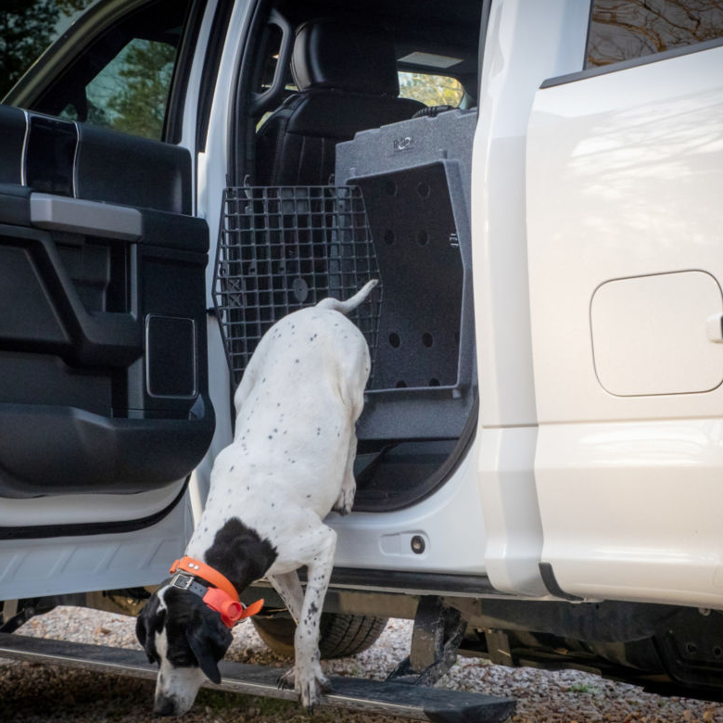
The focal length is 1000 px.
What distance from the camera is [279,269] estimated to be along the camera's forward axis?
11.0 feet

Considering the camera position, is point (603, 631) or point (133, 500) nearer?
point (603, 631)

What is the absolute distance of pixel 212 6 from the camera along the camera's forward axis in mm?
3401

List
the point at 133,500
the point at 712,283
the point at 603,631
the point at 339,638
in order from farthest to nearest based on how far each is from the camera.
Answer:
the point at 339,638 → the point at 133,500 → the point at 603,631 → the point at 712,283

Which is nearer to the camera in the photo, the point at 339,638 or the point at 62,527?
the point at 62,527

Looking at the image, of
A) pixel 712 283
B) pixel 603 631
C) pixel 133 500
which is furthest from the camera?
pixel 133 500

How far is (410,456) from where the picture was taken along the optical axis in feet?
11.2

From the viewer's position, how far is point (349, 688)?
105 inches

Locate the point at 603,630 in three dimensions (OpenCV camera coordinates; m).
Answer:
(0.59, 0.65, 2.43)

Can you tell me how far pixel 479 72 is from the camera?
8.32 feet

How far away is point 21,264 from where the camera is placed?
2671mm

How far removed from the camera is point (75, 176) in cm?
290

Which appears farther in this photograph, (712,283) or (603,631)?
(603,631)

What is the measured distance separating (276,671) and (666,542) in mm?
1336

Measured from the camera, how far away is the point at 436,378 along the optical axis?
3398 millimetres

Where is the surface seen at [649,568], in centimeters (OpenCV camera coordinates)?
(59, 42, 205)

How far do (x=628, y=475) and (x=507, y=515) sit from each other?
1.10ft

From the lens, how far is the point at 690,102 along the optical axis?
6.55 feet

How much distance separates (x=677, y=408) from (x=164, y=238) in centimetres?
165

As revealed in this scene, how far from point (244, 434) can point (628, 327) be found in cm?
131

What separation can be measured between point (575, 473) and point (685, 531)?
25 centimetres

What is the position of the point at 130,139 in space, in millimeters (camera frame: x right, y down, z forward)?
(-709, -681, 3075)

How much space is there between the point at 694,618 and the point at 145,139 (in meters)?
2.11
